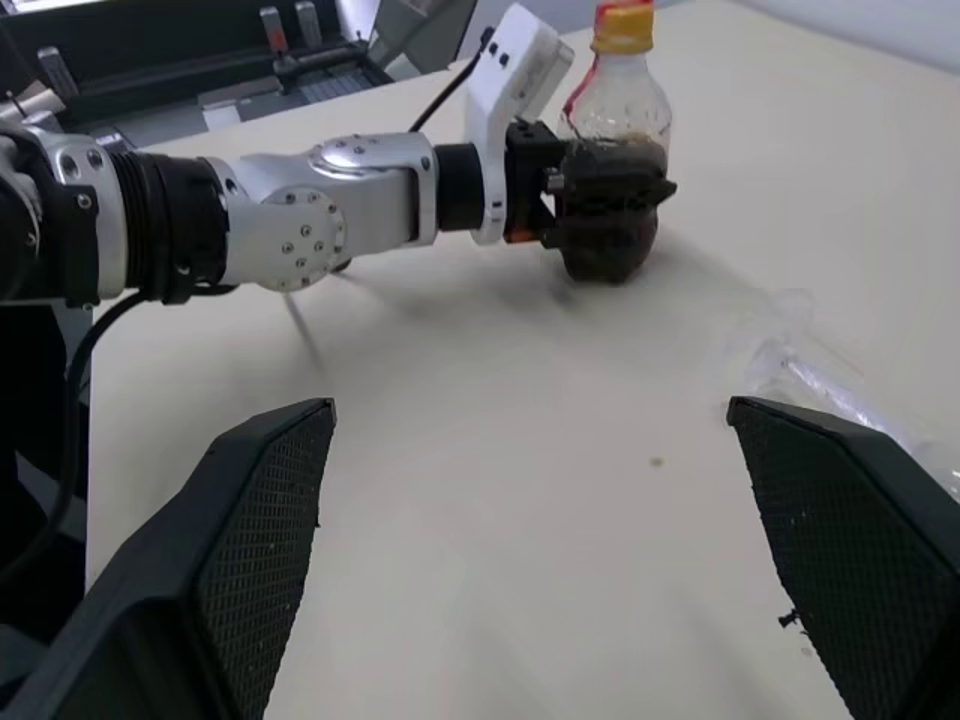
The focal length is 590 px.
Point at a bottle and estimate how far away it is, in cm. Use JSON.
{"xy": [618, 113], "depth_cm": 32.8}
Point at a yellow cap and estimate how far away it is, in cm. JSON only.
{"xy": [624, 23], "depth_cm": 31.0}
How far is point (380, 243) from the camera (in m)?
0.32
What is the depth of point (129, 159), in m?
0.26
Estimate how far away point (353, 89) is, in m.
1.01
